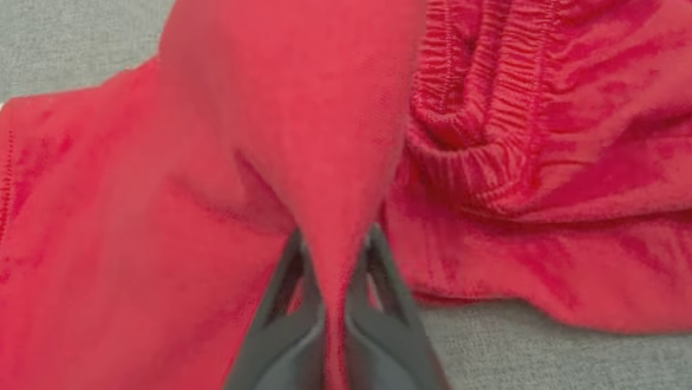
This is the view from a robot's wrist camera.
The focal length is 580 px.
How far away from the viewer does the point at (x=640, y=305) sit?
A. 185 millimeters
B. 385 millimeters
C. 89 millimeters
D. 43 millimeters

A. 185 millimeters

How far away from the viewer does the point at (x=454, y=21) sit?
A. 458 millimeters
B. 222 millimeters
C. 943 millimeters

B. 222 millimeters

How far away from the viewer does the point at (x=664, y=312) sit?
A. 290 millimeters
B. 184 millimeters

B. 184 millimeters

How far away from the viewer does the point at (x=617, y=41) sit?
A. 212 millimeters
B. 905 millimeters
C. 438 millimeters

A. 212 millimeters

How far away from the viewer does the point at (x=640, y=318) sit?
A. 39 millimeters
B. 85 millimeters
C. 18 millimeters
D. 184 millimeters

D. 184 millimeters

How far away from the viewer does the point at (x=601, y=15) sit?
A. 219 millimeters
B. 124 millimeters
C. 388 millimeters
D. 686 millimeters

A. 219 millimeters

